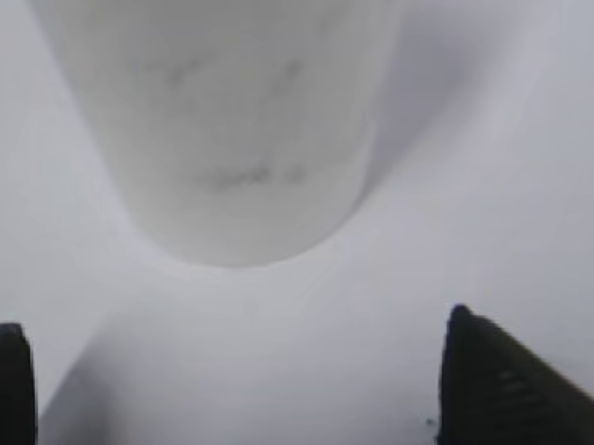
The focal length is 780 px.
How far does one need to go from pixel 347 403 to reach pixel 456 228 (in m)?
0.045

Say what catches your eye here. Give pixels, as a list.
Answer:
- cup (224, 60)

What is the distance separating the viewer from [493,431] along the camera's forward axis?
4.18 inches

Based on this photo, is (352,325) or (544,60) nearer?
(352,325)

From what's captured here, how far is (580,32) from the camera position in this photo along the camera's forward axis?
0.196m

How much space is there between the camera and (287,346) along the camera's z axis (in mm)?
142

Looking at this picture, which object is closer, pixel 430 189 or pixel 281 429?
pixel 281 429

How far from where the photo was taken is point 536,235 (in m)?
0.157

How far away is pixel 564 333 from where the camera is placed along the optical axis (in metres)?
0.142

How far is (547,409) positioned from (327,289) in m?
0.063

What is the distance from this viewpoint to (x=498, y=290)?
0.149 meters

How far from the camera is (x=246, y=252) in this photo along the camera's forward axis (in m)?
0.148

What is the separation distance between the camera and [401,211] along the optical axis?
16.2 cm

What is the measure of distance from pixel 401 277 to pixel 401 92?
0.053m

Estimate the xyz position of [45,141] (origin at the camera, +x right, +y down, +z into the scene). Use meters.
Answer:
(-0.059, -0.019, 0.180)

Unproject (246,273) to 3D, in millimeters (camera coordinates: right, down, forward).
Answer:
(-10, 10, 153)

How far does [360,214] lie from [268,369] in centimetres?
4.0

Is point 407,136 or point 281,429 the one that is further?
point 407,136
